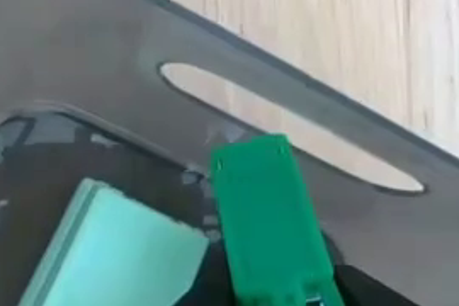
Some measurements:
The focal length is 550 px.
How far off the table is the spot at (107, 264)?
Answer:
4.1 centimeters
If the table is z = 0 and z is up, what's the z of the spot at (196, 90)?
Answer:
0.0 centimeters
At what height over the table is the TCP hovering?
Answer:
5.9 centimeters
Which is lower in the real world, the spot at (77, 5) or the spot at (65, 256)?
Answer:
The spot at (65, 256)
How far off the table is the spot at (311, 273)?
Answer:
7.8 centimeters
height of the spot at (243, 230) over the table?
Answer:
6.9 centimeters
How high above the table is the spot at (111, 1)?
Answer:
7.7 centimeters
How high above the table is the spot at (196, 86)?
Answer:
0.0 centimeters
